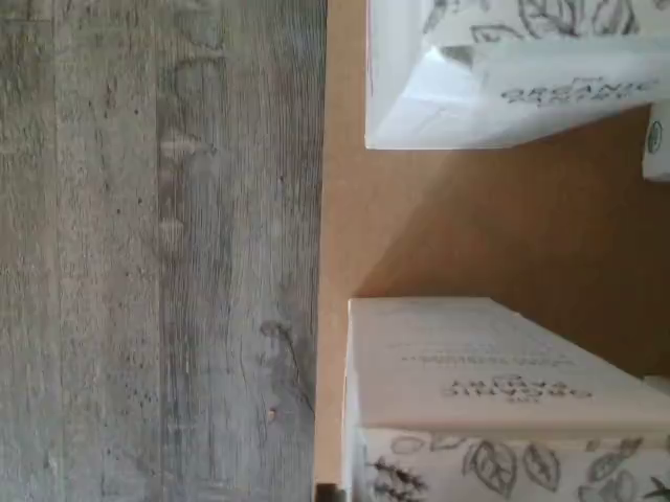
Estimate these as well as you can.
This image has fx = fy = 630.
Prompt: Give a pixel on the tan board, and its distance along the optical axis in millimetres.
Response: (471, 230), 291 millimetres

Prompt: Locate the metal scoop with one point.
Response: The camera can't see the metal scoop from here.

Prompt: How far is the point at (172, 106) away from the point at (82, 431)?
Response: 192 millimetres

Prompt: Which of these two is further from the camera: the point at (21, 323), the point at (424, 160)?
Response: the point at (21, 323)

